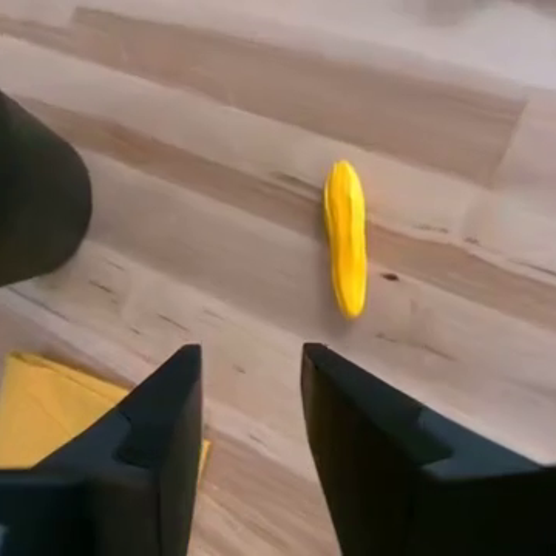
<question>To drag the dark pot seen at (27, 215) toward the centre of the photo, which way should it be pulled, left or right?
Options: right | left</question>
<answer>right</answer>
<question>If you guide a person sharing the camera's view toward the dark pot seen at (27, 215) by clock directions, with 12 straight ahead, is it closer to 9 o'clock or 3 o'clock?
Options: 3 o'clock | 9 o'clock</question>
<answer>9 o'clock</answer>
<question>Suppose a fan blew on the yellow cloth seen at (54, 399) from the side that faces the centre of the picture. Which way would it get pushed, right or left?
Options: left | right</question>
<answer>left</answer>
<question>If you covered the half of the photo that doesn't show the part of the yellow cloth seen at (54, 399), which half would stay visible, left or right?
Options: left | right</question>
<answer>left</answer>
